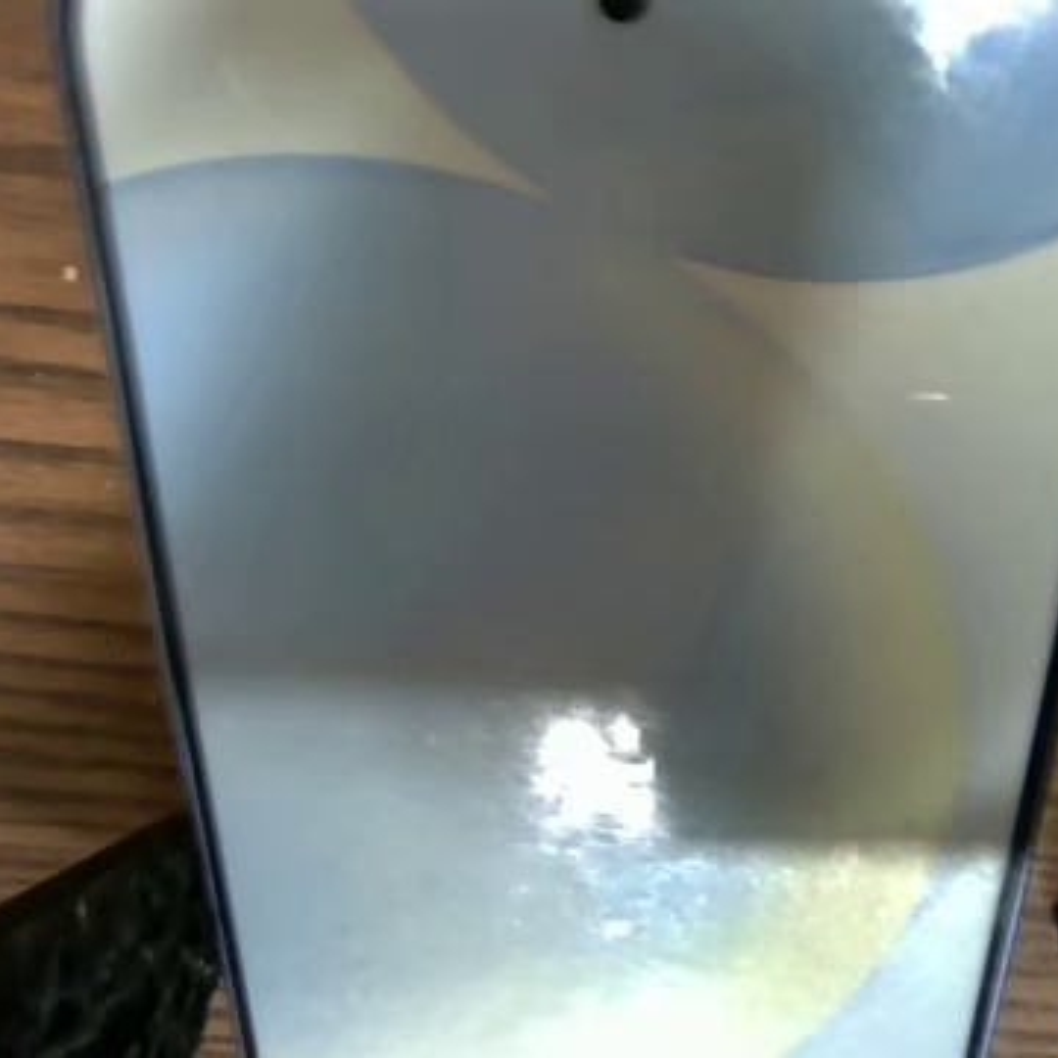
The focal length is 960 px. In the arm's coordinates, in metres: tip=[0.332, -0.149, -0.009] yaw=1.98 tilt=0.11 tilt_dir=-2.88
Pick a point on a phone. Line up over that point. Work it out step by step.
Phone: pixel (627, 295)
Spot straight below the gripper: (662, 868)
Gap right in the image ≈ -0.003 m
Gap up in the image ≈ 0.057 m
Image right, in the arm's axes = (cos(yaw), sin(yaw)) = (cos(1.98), sin(1.98)) = (-0.398, 0.917)
Image up, in the arm's axes = (-sin(yaw), cos(yaw)) = (-0.917, -0.398)
Move = gap right × image right + gap up × image up = -0.003 × (-0.398, 0.917) + 0.057 × (-0.917, -0.398) = (-0.051, -0.025) m
Target = tip + move = (0.332, -0.149) + (-0.051, -0.025) = (0.281, -0.174) m
Distance to move = √((-0.051)² + (-0.025)²) = 0.057 m
Already lined up (within 0.02 m)? 0.057 ≥ 0.02, so no
